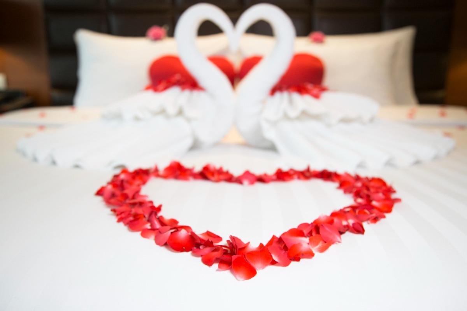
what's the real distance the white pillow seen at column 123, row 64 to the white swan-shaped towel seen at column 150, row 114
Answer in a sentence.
The 3D distance between the white pillow seen at column 123, row 64 and the white swan-shaped towel seen at column 150, row 114 comes to 85.4 centimeters.
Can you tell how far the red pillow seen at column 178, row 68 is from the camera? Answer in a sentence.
The estimated depth of the red pillow seen at column 178, row 68 from the camera is 206.2 centimeters.
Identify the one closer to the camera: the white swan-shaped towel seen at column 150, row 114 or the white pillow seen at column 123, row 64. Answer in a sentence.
Of the white swan-shaped towel seen at column 150, row 114 and the white pillow seen at column 123, row 64, the one in front from the camera's view is the white swan-shaped towel.
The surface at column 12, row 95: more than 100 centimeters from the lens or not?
yes
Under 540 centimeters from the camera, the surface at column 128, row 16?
yes
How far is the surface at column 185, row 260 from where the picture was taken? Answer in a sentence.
From the lens, the surface at column 185, row 260 is about 91.3 centimeters away.
